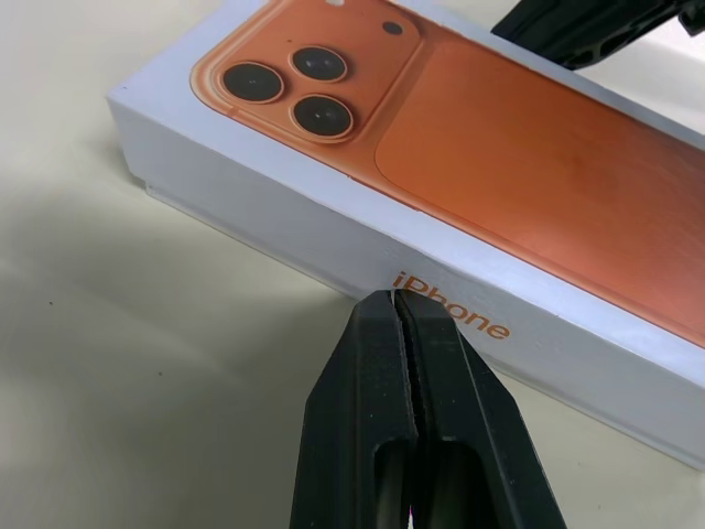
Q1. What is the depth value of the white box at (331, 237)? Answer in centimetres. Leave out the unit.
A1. 9.6

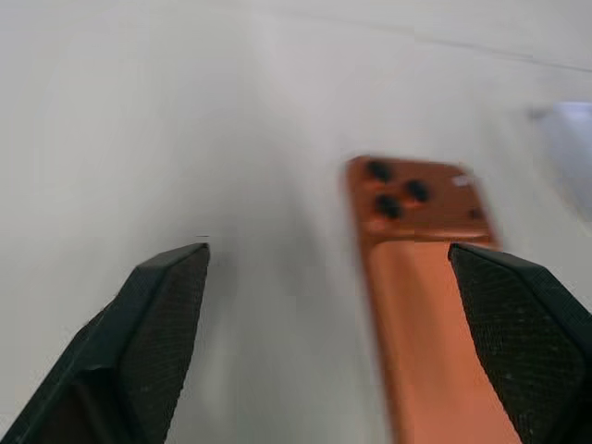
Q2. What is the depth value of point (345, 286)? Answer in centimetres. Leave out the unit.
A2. 15.8

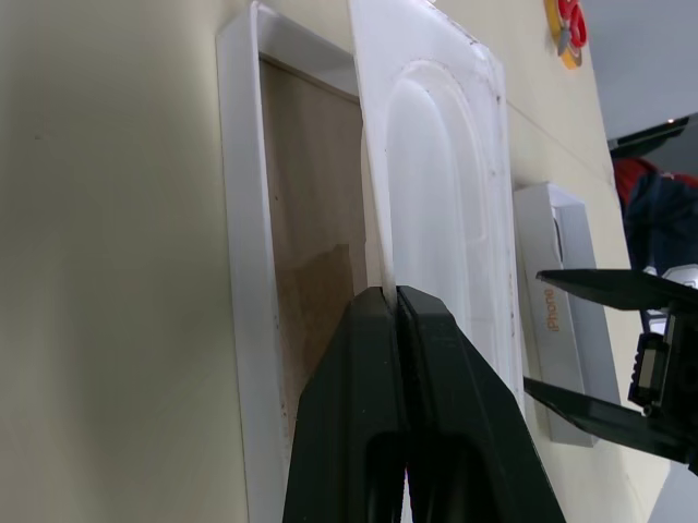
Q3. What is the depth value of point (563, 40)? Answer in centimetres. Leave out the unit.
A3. 46.9

